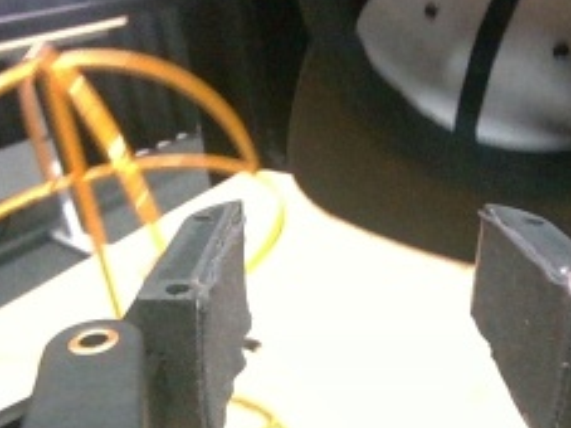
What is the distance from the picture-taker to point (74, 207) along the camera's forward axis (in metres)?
1.898

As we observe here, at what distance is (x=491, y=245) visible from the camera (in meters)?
0.098

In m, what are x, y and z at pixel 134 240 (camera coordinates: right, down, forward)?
(-0.172, 0.031, 0.634)

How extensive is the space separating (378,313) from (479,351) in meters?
0.090

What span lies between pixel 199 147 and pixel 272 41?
3.559ft

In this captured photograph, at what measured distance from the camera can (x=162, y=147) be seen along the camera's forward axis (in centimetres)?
268.1

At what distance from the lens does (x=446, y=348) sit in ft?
1.353

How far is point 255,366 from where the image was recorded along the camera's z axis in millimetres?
421

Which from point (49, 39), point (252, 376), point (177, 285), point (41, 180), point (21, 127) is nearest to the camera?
point (177, 285)

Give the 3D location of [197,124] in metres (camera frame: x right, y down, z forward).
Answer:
(-0.425, -0.432, 2.692)

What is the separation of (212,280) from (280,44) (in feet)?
5.383

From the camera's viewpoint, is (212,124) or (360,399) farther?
(212,124)

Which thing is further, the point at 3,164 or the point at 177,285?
the point at 3,164

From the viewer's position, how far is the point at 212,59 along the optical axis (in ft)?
5.433

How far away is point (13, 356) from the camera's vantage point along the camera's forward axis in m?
0.468

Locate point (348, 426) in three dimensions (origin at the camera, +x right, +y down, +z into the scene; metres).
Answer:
(0.042, 0.142, 0.358)

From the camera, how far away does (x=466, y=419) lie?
1.149 feet

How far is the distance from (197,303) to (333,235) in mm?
526

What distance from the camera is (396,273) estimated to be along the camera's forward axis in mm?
515

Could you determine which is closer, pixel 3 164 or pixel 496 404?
pixel 496 404

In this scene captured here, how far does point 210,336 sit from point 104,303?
1.571 ft

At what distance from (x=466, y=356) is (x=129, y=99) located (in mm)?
2336

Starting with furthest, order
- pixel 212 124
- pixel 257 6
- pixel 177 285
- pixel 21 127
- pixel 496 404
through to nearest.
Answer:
pixel 21 127 → pixel 212 124 → pixel 257 6 → pixel 496 404 → pixel 177 285
